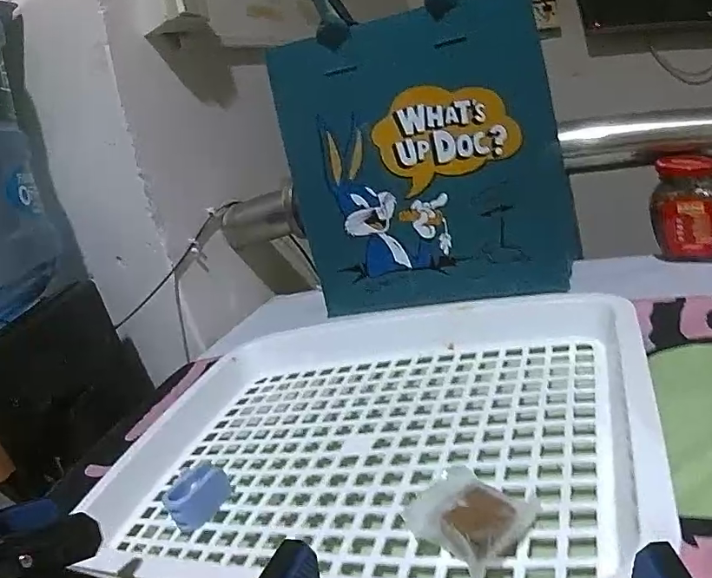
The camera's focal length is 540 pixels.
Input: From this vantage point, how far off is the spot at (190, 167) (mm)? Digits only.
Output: 656
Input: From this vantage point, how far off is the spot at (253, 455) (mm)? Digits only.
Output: 317
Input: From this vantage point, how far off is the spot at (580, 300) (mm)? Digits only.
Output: 333
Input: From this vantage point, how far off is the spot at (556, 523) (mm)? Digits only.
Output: 187
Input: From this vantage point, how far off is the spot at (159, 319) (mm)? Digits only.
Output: 646
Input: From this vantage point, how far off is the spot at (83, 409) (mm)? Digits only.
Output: 549
